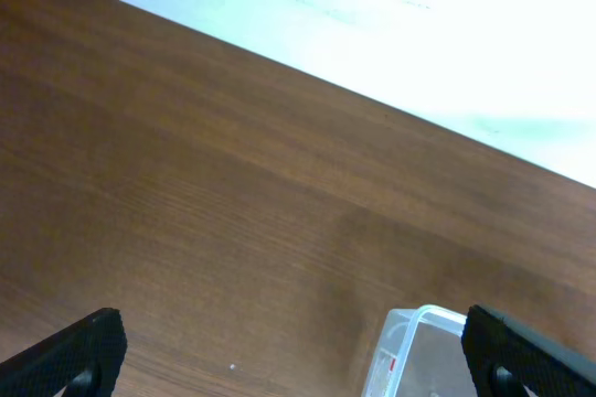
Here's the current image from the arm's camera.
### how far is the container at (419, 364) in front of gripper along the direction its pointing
Approximately 0.227 meters.

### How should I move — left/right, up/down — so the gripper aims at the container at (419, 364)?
Right 0.149 meters; down 0.295 meters.

